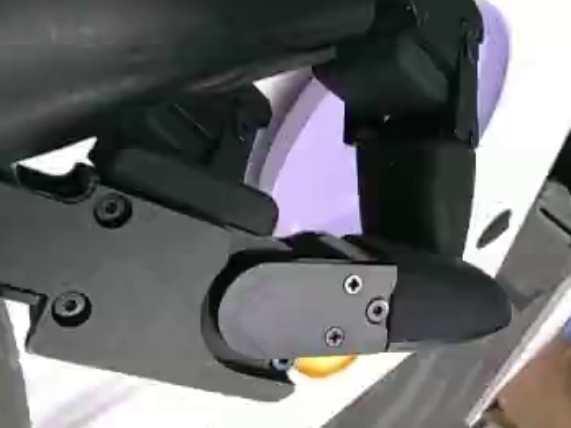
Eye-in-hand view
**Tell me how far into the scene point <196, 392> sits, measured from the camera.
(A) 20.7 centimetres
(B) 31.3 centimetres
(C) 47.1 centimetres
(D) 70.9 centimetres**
C

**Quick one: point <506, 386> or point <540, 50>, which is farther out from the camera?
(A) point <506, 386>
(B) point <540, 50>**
A

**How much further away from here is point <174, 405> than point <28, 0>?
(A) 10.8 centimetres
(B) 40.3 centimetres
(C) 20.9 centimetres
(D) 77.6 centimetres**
B

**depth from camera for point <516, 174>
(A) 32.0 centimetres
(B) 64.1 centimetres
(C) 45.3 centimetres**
B

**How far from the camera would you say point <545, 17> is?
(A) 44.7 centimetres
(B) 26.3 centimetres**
A

